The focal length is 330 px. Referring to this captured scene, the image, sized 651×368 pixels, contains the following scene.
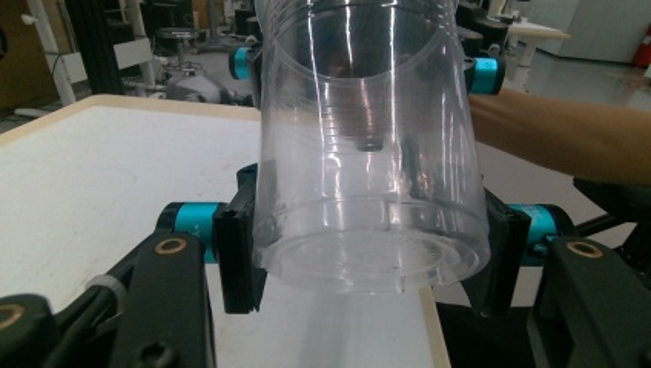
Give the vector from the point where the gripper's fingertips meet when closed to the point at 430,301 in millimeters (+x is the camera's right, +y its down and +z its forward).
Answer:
(75, 87, 153)

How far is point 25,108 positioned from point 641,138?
2.752m

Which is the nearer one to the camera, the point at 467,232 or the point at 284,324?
the point at 467,232

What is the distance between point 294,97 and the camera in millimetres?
86

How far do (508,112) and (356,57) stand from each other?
0.905 feet

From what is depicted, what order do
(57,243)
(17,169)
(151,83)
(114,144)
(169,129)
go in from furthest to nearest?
(151,83) > (169,129) > (114,144) > (17,169) > (57,243)

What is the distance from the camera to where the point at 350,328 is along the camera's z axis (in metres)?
0.240

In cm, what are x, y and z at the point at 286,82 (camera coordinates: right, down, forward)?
(-1.0, -2.7, 8.8)

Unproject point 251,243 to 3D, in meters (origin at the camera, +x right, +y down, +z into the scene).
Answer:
(-0.019, 0.015, 0.086)

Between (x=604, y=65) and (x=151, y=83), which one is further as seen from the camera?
(x=604, y=65)

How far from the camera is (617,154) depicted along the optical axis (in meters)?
0.303

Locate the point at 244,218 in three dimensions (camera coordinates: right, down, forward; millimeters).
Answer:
(-20, 9, 83)

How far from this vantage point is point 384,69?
0.082m

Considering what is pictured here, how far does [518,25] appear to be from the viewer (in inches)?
105.62

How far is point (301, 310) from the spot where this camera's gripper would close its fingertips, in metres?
0.164

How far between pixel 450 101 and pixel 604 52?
6.058 meters

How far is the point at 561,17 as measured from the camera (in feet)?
13.937

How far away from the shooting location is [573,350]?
0.194ft

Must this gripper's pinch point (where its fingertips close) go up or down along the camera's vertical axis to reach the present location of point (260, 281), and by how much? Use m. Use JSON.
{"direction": "down", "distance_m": 0.020}

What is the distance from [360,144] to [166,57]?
10.916 ft

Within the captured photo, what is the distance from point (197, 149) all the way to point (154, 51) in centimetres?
280.6

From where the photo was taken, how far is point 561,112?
30.4cm

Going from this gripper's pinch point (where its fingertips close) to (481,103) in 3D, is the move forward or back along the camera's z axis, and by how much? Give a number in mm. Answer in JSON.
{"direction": "forward", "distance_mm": 191}

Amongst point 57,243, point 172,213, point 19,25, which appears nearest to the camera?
point 172,213

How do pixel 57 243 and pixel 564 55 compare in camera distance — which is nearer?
pixel 57 243

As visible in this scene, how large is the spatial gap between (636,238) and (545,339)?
59.04 inches

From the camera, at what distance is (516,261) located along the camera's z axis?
0.083 m
